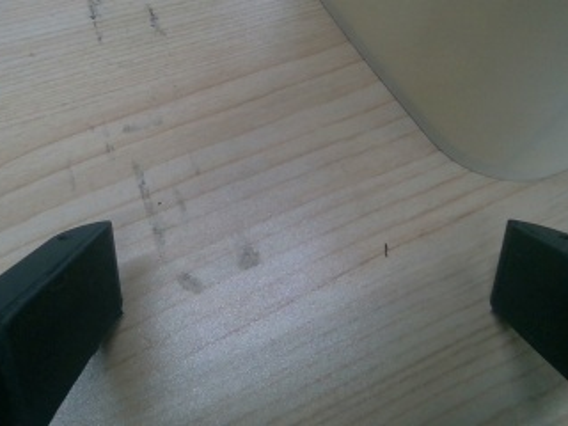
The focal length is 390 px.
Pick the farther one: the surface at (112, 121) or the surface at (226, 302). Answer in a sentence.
The surface at (112, 121) is further away.

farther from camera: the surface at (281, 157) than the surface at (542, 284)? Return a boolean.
true

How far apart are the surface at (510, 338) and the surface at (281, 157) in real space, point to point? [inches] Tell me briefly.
About 3.4 inches.

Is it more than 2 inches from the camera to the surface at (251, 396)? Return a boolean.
true

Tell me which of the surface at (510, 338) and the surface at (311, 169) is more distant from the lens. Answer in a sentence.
The surface at (311, 169) is the more distant one.

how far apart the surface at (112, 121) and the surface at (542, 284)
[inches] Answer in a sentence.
My estimate is 5.3 inches.

